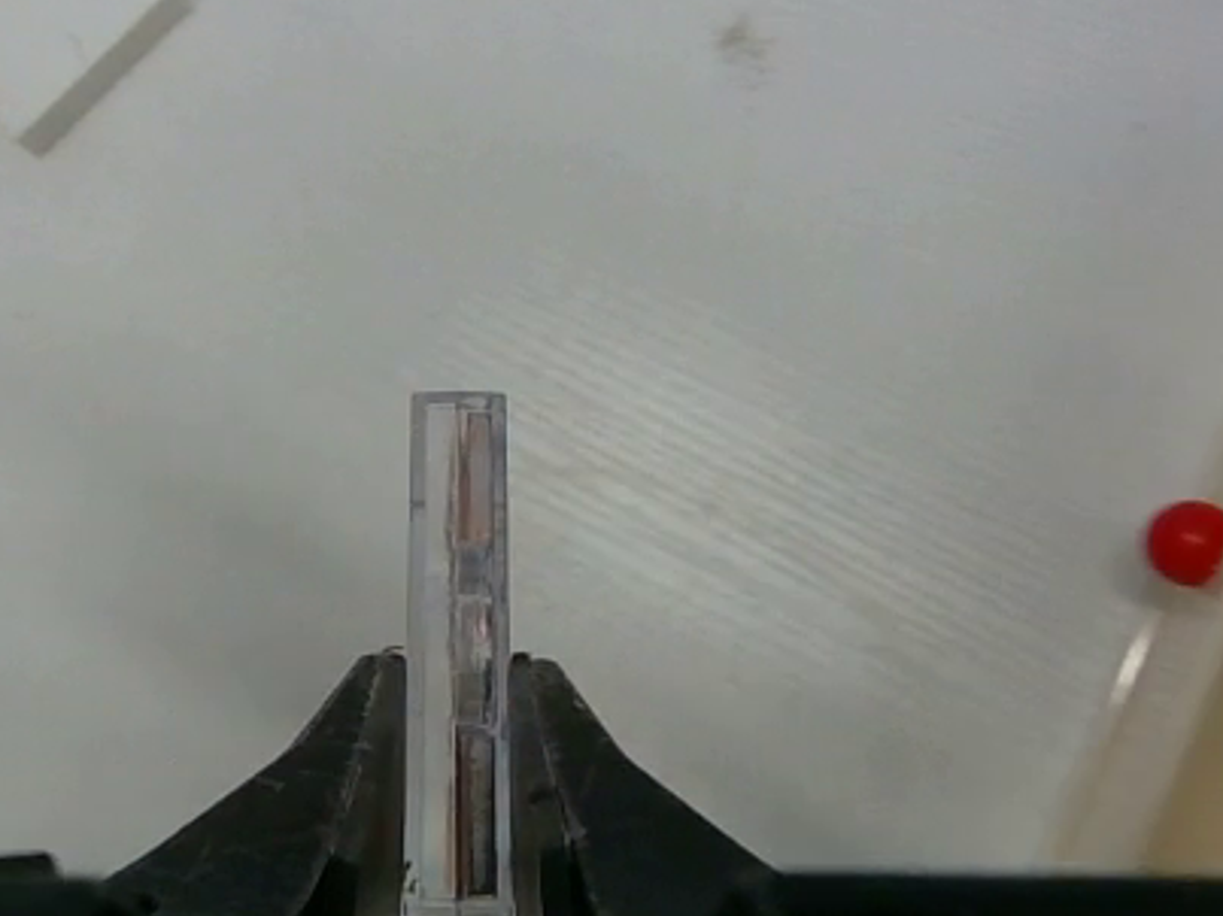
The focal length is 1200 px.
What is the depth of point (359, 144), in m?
0.378
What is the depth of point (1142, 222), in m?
0.303
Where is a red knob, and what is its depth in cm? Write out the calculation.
Location: (1191, 535)
Edges: (1168, 580), (1208, 501)
Size in the image = sqrt((1208 - 1168)**2 + (580 - 501)**2) = 89 px
True size ~ 1.9 cm
Distance from the camera = focal length * true size / size in the image = 1200 * 1.9 / 89 = 25.6 cm
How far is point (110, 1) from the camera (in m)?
0.404
